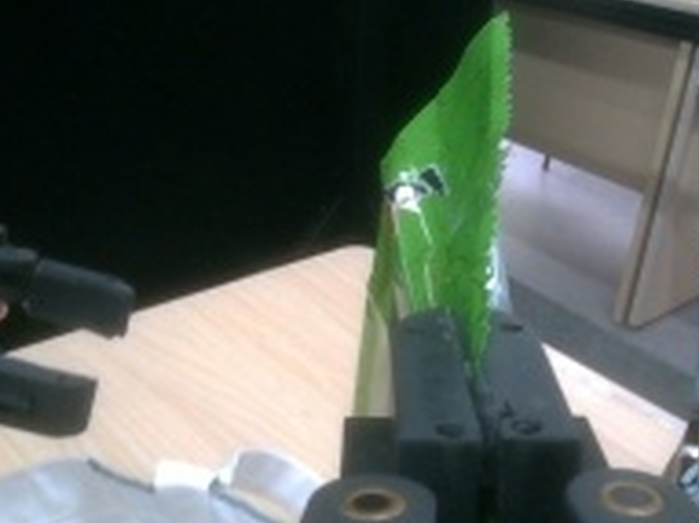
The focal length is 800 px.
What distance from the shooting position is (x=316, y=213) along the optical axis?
1.679m

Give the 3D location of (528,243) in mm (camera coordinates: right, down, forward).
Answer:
(495, -48, 2186)

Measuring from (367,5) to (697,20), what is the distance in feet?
2.018

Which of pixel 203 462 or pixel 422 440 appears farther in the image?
pixel 203 462

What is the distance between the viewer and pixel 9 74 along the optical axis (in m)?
1.237

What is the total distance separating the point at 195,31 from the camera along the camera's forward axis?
4.571 feet

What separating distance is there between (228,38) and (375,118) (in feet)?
1.036

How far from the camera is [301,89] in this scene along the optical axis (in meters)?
1.547

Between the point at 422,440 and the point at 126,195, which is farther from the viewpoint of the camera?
the point at 126,195

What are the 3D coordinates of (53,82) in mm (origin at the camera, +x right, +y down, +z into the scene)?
(-460, -277, 1281)

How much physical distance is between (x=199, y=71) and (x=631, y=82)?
0.864 m

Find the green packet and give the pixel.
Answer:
(440,224)

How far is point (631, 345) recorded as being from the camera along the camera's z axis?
68.10 inches

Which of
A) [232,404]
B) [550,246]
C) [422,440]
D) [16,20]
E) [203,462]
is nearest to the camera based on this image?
[422,440]

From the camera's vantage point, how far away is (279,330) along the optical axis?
2.047 ft

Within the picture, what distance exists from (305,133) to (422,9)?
1.067 feet

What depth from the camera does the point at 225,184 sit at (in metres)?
1.525

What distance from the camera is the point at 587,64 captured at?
1.699m
